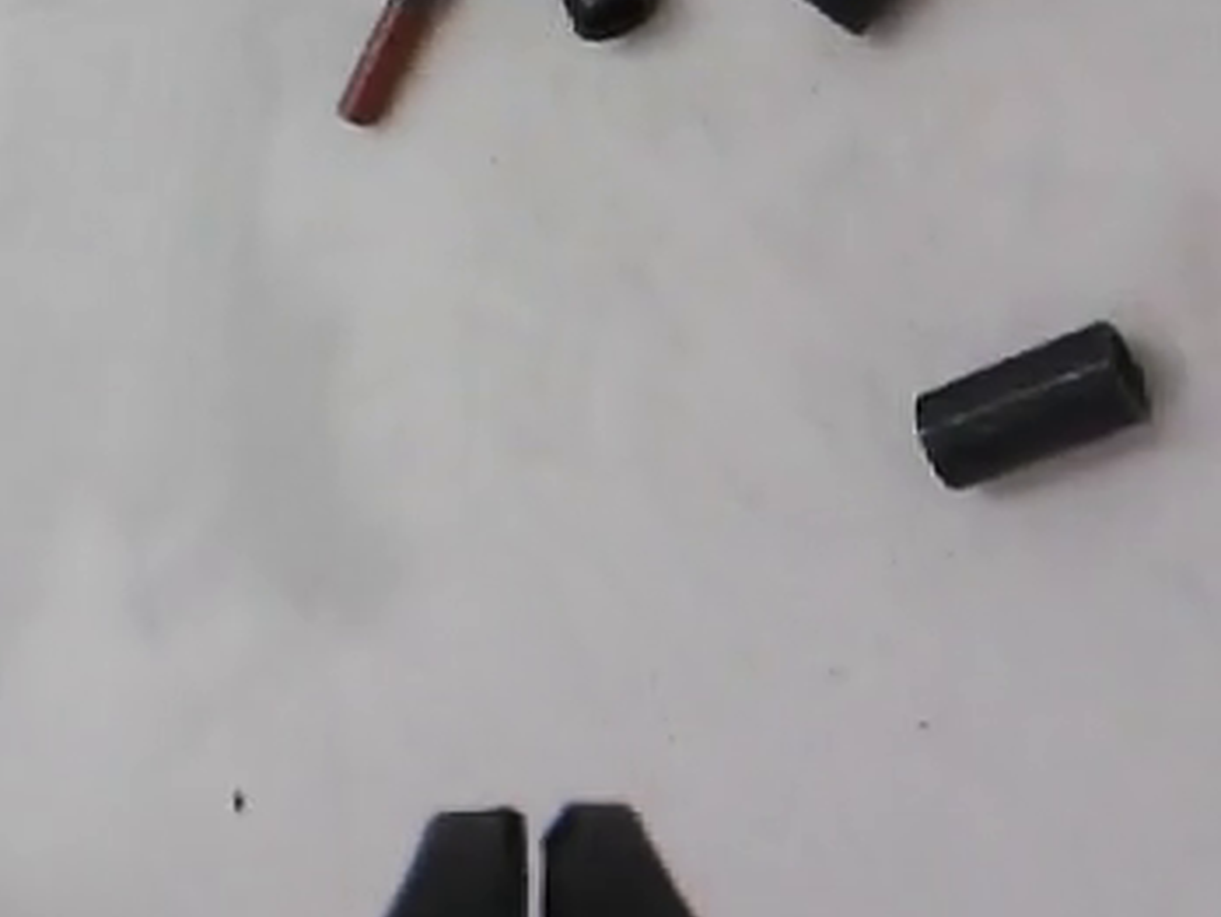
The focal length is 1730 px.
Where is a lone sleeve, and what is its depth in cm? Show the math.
Location: (1030, 407)
Opposite edges: (925, 450), (1140, 364)
Size in the image = sqrt((1140 - 925)**2 + (450 - 364)**2) = 232 px
Real size ~ 3.6 cm
Distance = focal length * real size / size in the image = 1730 * 3.6 / 232 = 26.8 cm
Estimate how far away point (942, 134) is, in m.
0.305
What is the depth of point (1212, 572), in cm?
27.6
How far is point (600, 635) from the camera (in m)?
0.337
